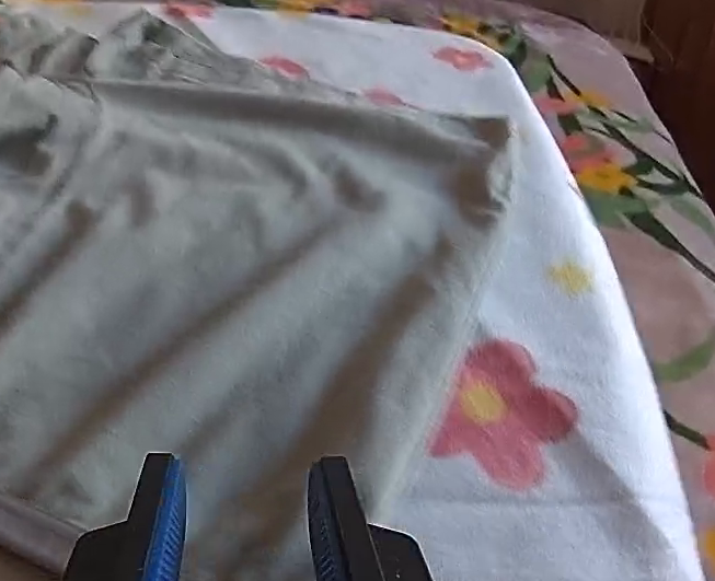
The actual distance between the spot at (279, 535) and the spot at (499, 451) is close to 3.0in.
The actual distance between the spot at (242, 511) and the spot at (637, 22) is close to 94.0in.
The actual distance between the spot at (657, 283) and the spot at (77, 332) is close to 28.5in.
Seen from the camera, the spot at (242, 511) lies at a depth of 6.8in.
By my estimate, the spot at (77, 332) is 8.4in from the camera.
In terms of distance to the camera, between the spot at (637, 22) and the spot at (279, 535) the larger belongs to the spot at (637, 22).
From the lens, the spot at (657, 283) is about 30.5in away.
The camera sees the spot at (621, 494) at a depth of 7.7in.
